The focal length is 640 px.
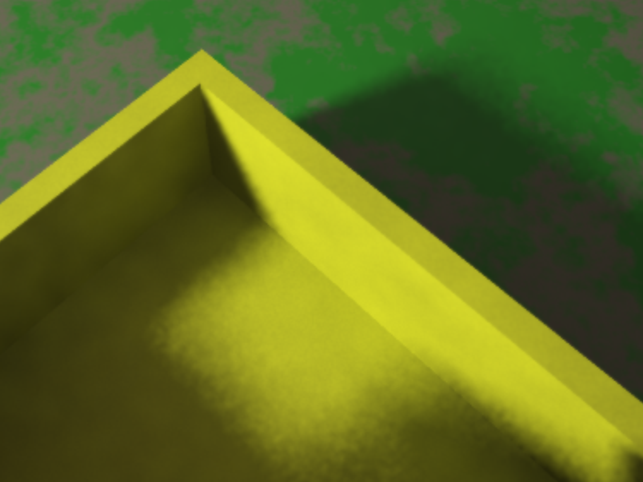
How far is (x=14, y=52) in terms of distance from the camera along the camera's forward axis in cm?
22.4

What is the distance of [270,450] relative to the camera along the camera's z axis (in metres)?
0.172

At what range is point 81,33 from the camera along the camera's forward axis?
22.9cm

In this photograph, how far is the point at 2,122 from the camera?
211mm

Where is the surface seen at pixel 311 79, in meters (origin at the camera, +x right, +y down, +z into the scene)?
(-0.004, -0.057, 0.228)

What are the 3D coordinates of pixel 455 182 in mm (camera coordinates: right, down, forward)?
(43, -19, 215)

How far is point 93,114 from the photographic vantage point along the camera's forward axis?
215 millimetres

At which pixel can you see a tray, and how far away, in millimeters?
(225, 364), 181 millimeters

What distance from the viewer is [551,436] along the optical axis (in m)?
0.160

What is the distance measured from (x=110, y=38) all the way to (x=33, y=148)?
2.06 inches

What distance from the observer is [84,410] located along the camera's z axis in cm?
17.2

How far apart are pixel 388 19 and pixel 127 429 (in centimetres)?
16.9

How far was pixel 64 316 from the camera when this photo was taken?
0.182 metres

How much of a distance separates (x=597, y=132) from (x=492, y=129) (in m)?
0.034
